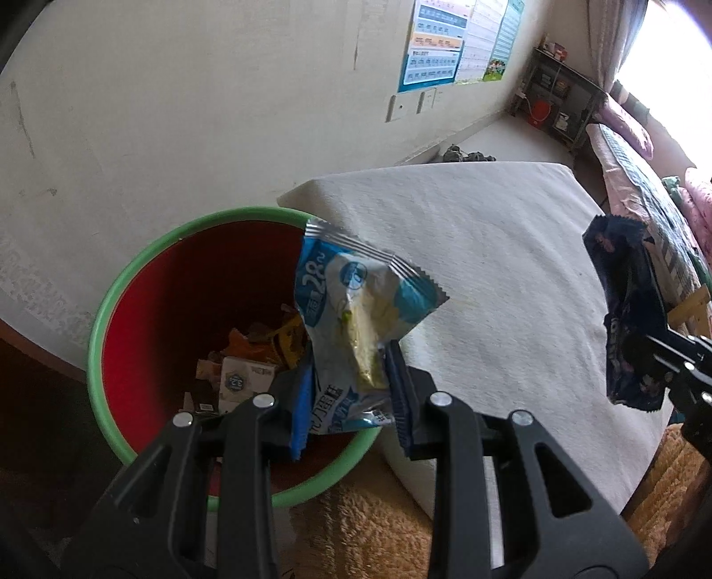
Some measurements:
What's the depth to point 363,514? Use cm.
14.5 cm

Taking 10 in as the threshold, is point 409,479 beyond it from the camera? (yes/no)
No

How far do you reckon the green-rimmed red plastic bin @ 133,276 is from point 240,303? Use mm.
142 mm

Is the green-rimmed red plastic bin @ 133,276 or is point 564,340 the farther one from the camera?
Point 564,340

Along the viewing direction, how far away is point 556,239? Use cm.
30.0 cm

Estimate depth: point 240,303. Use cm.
31.1 cm

